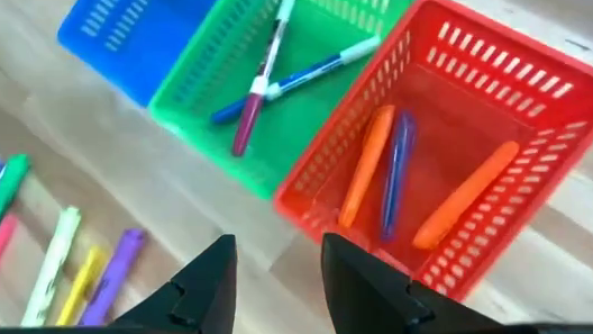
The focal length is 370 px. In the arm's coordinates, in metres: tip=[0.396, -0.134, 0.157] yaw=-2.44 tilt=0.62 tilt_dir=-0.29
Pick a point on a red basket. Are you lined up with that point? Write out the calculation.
Red basket: at (476, 117)
Where the gripper would land if lowered straight down: (346, 245)
Error right in the image ≈ 0.087 m
Error up in the image ≈ 0.085 m
Image right, in the arm's axes = (cos(yaw), sin(yaw)) = (cos(-2.44), sin(-2.44)) = (-0.764, -0.645)
Image up, in the arm's axes = (-sin(yaw), cos(yaw)) = (0.645, -0.764)
Move = error right * image right + error up * image up = 0.087 * (-0.764, -0.645) + 0.085 * (0.645, -0.764) = (-0.012, -0.121) m
Goal = tip + move = (0.396, -0.134) + (-0.012, -0.121) = (0.384, -0.255) m
Length of the move = sqrt((-0.012)^2 + (-0.121)^2) = 0.122 m
Lined up (within 0.02 m)? 0.122 >= 0.02, so no
